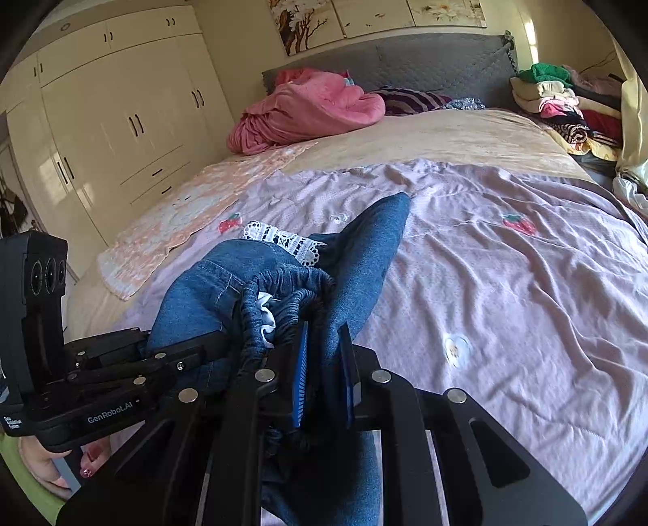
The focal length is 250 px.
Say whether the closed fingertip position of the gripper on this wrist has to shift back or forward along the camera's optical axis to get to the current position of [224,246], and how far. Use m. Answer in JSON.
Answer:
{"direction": "forward", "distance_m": 0.052}

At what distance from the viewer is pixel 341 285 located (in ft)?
0.398

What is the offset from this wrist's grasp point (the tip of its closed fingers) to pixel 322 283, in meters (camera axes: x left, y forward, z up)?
(0.001, 0.007, 0.027)

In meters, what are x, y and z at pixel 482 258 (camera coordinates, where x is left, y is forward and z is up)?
(-0.193, 0.253, 0.009)

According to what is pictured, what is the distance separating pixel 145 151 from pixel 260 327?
2.471 metres

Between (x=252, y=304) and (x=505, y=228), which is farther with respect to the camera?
(x=505, y=228)

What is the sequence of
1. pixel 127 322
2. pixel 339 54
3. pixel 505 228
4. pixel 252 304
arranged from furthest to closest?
pixel 339 54, pixel 127 322, pixel 505 228, pixel 252 304

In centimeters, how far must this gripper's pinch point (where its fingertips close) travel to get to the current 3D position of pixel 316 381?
3.2

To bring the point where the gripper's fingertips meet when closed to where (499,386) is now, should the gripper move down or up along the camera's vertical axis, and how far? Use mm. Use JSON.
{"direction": "down", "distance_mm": 65}

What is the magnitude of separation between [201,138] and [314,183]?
234.8 centimetres

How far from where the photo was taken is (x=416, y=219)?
0.341 m

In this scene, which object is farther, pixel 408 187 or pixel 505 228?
pixel 408 187

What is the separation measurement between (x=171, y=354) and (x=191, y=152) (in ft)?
8.706

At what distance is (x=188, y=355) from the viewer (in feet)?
0.396

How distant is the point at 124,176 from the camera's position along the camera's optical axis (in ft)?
5.104

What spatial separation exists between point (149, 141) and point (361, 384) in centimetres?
256.4

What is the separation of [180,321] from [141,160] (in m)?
2.389

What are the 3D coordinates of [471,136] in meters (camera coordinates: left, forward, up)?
(-0.529, 0.675, 0.460)

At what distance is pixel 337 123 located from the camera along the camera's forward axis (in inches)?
40.28

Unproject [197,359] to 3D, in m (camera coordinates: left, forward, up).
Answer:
(0.071, 0.123, -0.054)

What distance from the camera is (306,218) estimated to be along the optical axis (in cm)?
43.8

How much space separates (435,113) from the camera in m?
1.082

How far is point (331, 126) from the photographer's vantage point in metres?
1.042

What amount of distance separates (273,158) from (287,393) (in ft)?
3.556

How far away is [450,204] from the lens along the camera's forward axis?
0.365 m

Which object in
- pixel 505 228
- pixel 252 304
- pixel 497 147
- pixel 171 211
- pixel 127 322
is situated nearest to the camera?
pixel 252 304

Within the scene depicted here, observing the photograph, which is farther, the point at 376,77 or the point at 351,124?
the point at 376,77
